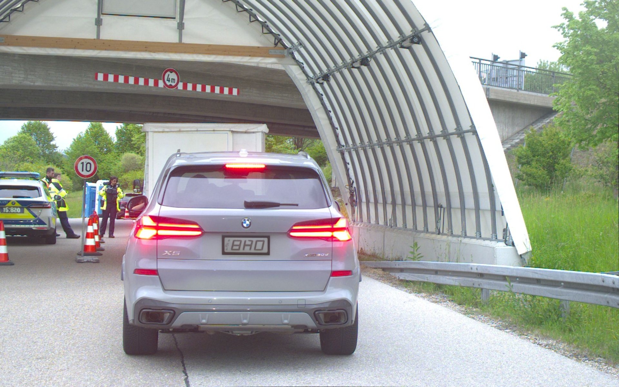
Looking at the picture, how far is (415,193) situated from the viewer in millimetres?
22550

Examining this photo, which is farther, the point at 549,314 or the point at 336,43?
the point at 336,43

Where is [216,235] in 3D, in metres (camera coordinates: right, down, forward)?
(-0.70, 0.35, 8.53)

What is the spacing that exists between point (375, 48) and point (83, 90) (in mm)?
23879

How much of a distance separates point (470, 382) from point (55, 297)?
694 cm

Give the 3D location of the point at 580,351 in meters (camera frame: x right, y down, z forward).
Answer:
(2.58, 1.52, 10.44)

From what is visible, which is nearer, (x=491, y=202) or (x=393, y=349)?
(x=393, y=349)

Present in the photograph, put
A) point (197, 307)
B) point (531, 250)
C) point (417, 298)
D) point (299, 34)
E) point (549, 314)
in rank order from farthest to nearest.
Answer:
point (299, 34)
point (531, 250)
point (417, 298)
point (549, 314)
point (197, 307)

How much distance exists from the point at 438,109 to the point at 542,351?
9.96 meters

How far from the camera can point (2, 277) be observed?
1654cm

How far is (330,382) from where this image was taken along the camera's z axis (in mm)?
8412

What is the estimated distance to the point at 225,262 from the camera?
8.53 metres

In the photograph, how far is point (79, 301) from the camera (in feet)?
44.5

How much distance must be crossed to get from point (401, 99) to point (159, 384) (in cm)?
1400

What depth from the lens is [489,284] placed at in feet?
44.9

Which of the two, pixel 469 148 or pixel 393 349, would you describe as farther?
pixel 469 148

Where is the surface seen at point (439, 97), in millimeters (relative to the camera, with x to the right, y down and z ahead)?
(2294, -1587, 19225)

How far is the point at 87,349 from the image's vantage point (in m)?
9.65

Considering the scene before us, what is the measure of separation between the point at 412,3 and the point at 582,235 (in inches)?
182

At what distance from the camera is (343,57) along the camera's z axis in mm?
23711

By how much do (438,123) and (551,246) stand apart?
10.7 feet

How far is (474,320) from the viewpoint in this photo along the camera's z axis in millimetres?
12272

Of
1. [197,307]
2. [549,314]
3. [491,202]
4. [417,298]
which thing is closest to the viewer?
[197,307]
